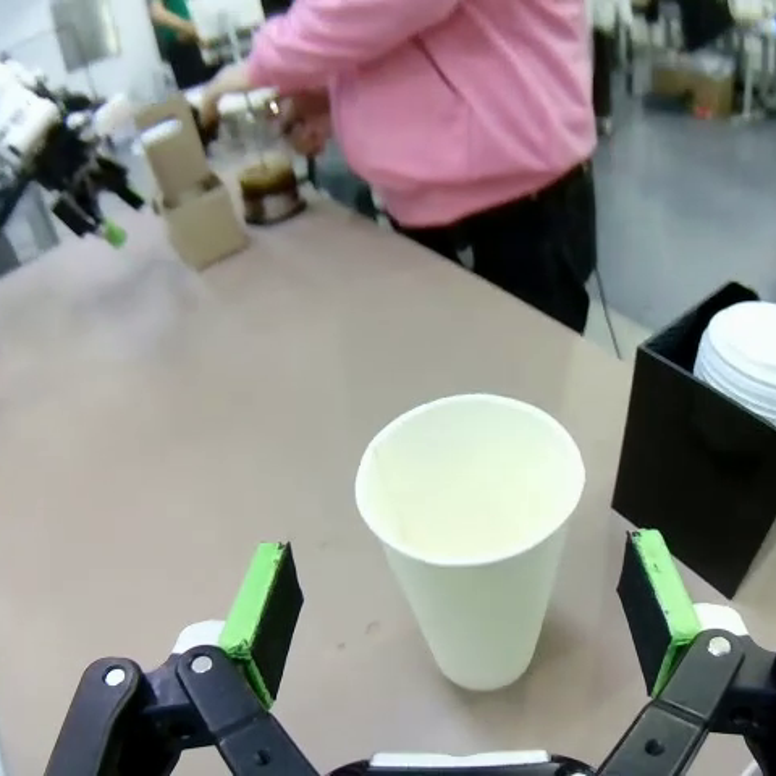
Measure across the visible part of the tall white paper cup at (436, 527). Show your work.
Actual size ≈ 8.2 cm
Opposite edges: (358, 504), (556, 563)
Size in pixels = √((556 - 358)² + (563 - 504)²) = 207 px
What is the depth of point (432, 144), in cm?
63.9
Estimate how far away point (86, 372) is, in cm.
61.0
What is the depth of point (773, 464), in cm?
25.9
